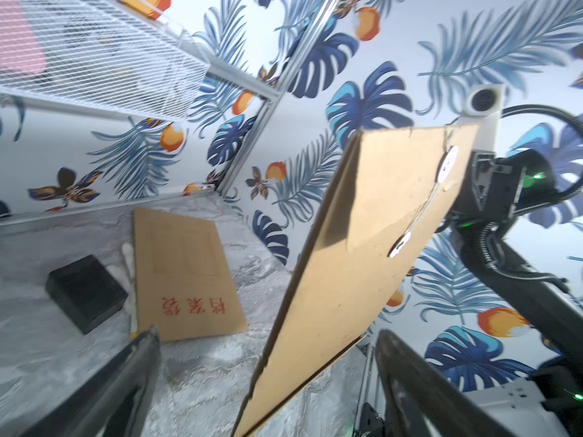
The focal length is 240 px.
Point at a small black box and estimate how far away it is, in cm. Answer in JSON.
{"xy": [82, 287], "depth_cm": 39.8}
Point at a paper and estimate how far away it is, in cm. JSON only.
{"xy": [187, 292], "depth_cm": 53.8}
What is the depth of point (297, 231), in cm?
87.4
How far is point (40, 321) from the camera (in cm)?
36.9
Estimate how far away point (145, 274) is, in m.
0.511
